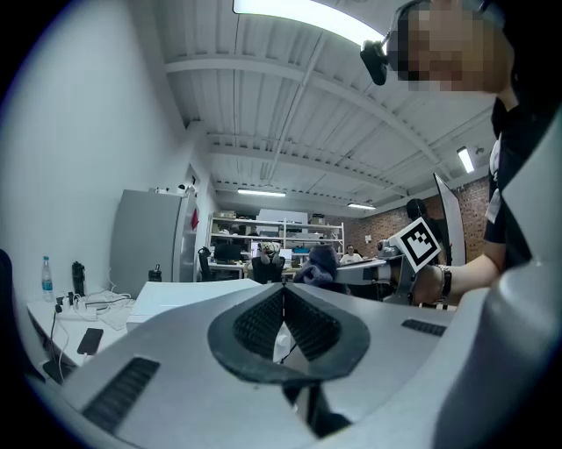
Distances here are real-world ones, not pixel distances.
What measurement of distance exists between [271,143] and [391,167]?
2619 mm

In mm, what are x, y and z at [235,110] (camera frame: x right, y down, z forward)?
(-621, -1485, 1466)

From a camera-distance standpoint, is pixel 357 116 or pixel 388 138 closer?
pixel 357 116

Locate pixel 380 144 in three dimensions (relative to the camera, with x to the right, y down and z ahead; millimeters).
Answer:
(1733, -1310, 1812)

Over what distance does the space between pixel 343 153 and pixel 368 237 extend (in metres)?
3.587

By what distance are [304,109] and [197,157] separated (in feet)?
5.339

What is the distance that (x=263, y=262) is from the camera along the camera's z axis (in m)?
1.807

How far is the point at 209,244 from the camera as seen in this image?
299.9cm

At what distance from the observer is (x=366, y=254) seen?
14.311 feet

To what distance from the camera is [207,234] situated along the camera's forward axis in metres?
3.036

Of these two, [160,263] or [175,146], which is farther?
[175,146]

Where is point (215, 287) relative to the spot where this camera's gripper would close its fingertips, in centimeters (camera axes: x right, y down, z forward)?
(-26.1, 21.1, 33.9)

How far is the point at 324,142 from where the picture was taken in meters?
2.013

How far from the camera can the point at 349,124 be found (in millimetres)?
1571

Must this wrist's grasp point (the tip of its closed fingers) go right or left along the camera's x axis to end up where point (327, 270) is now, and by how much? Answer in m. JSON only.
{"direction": "right", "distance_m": 0.070}

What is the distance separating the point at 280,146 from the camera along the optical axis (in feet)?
6.149

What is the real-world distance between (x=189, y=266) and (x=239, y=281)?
72.5 centimetres

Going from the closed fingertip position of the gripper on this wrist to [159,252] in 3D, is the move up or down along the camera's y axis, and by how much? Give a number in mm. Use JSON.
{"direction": "down", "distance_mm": 163}

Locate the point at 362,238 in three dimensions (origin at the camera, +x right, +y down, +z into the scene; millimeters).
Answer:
(3126, 770, 4635)

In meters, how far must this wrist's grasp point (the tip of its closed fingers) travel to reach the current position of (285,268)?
2.582

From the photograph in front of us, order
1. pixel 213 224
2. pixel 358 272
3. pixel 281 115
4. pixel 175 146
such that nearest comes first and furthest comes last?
pixel 358 272 → pixel 175 146 → pixel 281 115 → pixel 213 224

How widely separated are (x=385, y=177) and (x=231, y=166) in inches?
148.95

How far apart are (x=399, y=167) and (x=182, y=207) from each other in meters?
3.832

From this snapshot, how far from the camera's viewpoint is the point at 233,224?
3835 millimetres

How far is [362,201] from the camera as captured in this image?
158.71 inches

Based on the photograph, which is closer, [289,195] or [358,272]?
[358,272]

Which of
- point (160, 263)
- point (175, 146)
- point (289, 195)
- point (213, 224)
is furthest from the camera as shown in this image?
point (289, 195)
